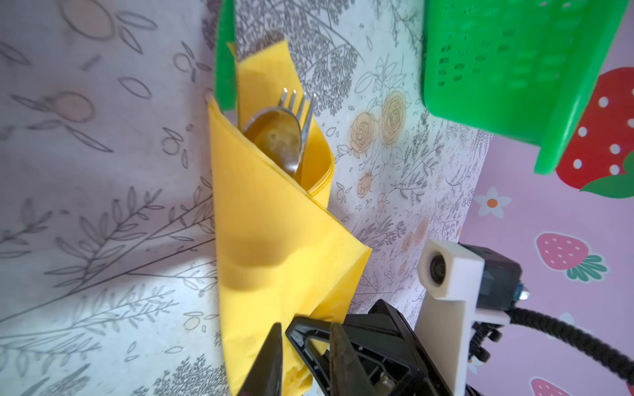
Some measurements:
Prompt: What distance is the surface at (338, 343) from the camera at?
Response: 8.0 centimetres, roughly.

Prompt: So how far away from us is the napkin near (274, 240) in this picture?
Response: About 10.2 centimetres.

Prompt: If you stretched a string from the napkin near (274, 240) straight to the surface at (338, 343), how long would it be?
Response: Somewhere around 4.7 centimetres.

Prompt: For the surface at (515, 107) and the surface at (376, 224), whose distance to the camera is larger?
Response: The surface at (376, 224) lies farther out.

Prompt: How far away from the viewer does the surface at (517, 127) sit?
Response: 14.8 centimetres from the camera.

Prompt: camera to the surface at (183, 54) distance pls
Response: About 8.1 centimetres from the camera.

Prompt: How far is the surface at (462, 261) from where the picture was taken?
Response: The depth is 12.8 centimetres.

